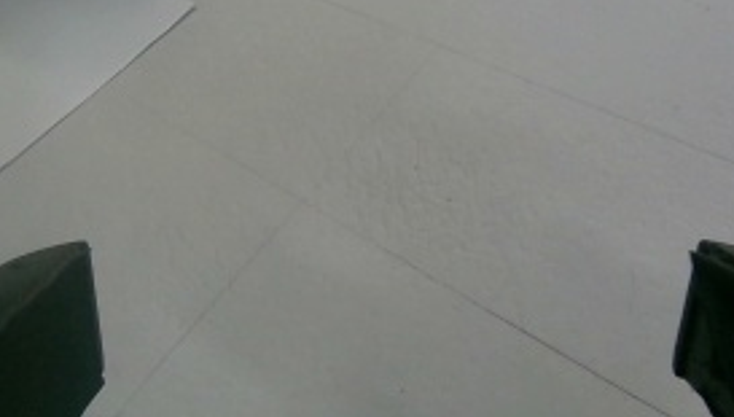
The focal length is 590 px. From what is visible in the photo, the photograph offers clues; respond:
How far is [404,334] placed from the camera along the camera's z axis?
18.1 cm

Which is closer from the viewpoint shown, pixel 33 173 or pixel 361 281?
pixel 361 281

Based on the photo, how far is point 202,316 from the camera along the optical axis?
19.0 cm

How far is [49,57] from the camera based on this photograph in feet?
0.878

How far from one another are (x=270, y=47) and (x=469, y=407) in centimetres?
17.2

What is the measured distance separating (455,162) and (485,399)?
85 mm

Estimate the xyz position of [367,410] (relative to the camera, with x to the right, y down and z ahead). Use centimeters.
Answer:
(0.0, 5.9, 17.0)

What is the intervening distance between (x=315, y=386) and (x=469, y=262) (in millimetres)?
63

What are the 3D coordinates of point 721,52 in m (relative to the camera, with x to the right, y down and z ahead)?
(0.136, -0.060, 0.233)

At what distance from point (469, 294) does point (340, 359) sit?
0.149 ft

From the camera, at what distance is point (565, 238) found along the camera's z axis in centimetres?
19.5

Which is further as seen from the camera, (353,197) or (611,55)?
(611,55)

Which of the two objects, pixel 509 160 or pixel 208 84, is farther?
pixel 208 84

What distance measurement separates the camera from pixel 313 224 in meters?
0.206

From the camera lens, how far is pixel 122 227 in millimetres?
213

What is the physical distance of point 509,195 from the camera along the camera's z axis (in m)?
0.206

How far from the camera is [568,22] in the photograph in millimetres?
249

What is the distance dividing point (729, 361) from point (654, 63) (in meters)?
0.181

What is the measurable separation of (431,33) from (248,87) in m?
0.081

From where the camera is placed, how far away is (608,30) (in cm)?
24.4

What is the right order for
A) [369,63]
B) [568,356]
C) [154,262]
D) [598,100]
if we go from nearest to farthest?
[568,356], [154,262], [598,100], [369,63]

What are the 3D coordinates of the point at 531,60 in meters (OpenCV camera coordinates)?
(0.065, -0.059, 0.239)

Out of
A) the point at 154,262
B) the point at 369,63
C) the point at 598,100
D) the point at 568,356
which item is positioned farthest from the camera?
the point at 369,63
